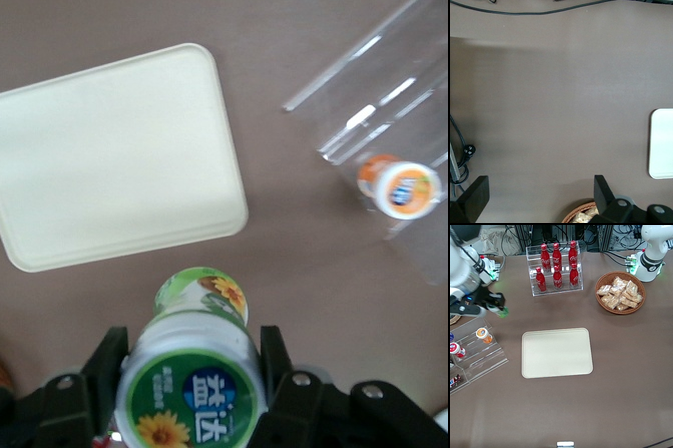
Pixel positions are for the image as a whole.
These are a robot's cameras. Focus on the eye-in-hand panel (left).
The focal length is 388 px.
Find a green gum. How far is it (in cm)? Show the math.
Pixel: (191, 373)
Endpoints: (127, 357), (258, 357)
Size in the image = 258 - 127 = 131 px
True size ≈ 4.5 cm
Distance = focal length * true size / size in the image = 388 * 4.5 / 131 = 13.3 cm
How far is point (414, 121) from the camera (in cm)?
50.2
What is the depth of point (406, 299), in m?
0.57
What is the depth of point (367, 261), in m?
0.56
